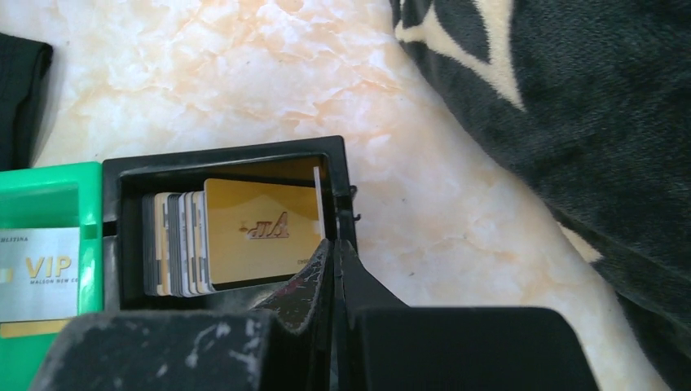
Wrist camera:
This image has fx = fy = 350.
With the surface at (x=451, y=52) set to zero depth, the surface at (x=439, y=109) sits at 6.8 centimetres.
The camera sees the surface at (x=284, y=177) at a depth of 19.3 centimetres.
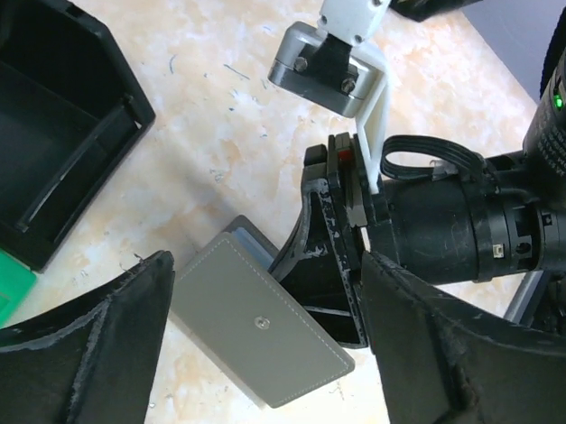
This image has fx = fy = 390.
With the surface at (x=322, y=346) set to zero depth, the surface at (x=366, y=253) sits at -5.9 centimetres.
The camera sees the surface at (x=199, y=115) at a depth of 30.2 centimetres.
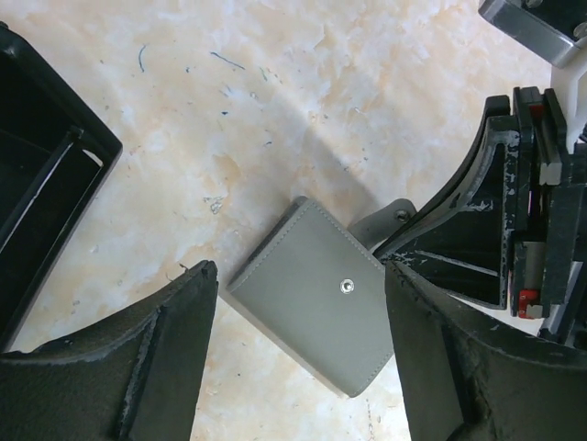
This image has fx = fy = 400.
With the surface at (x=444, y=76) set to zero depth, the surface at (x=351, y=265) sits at -11.6 centimetres.
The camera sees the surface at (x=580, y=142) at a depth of 17.3 centimetres.
